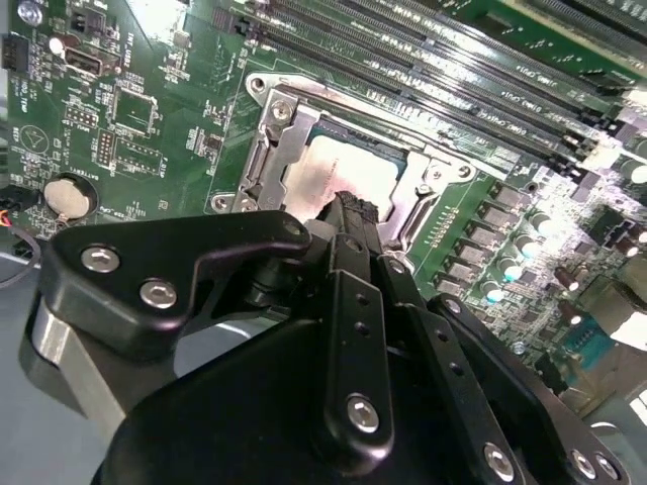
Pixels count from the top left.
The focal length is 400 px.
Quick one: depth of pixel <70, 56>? around 0.144 m
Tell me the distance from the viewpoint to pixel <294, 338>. around 0.081 m
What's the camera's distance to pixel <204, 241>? around 0.087 m
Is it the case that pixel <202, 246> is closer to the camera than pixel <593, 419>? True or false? true
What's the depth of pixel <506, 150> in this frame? around 0.169 m
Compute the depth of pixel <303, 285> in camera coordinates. around 0.112 m
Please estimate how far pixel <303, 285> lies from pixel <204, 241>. around 0.034 m
